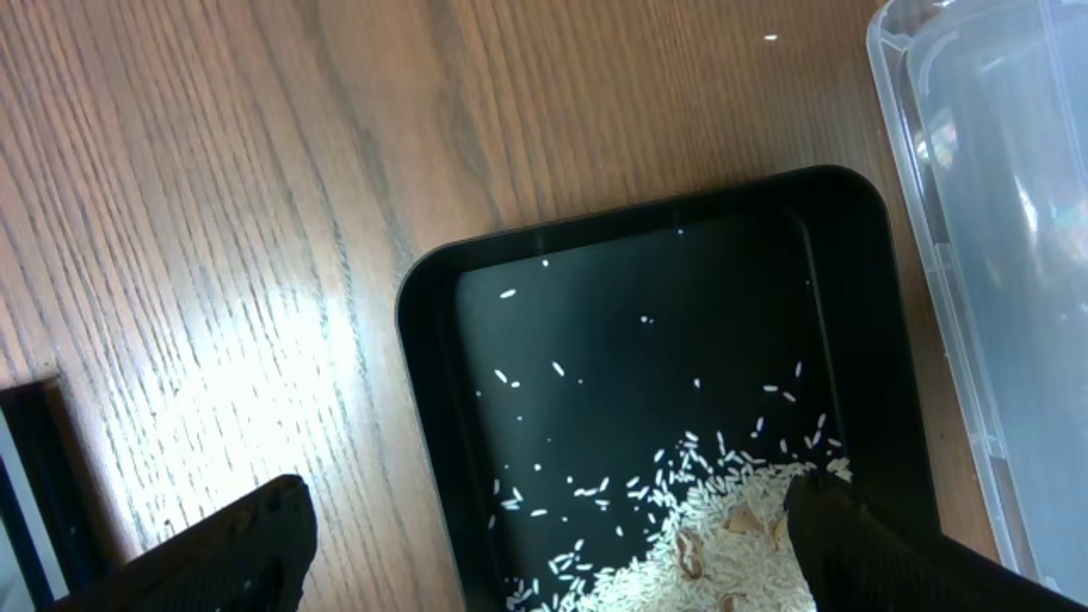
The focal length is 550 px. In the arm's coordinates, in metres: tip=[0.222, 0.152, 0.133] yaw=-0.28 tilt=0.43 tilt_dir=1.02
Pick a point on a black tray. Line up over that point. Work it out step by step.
Black tray: at (753, 264)
Spot straight below the gripper: (506, 371)
Error right in the picture ≈ 0.109 m
Error up in the picture ≈ 0.047 m
Picture right, in the arm's axes = (cos(yaw), sin(yaw)) = (cos(-0.28), sin(-0.28)) = (0.961, -0.276)
Picture up, in the arm's axes = (-sin(yaw), cos(yaw)) = (0.276, 0.961)
Move = error right * picture right + error up * picture up = 0.109 * (0.961, -0.276) + 0.047 * (0.276, 0.961) = (0.118, 0.015) m
New position = tip + move = (0.222, 0.152) + (0.118, 0.015) = (0.340, 0.167) m
Distance to move = sqrt(0.118^2 + 0.015^2) = 0.119 m
Lined up to begin with (within 0.02 m)? 0.119 >= 0.02, so no
